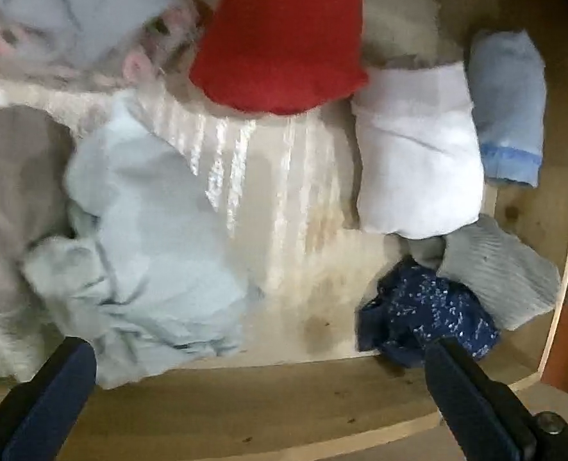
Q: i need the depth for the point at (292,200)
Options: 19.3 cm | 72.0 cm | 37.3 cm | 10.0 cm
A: 19.3 cm
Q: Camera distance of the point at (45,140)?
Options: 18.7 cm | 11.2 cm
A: 11.2 cm
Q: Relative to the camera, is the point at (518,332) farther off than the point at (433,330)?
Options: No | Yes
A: Yes
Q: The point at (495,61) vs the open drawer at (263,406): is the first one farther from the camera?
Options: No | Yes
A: Yes
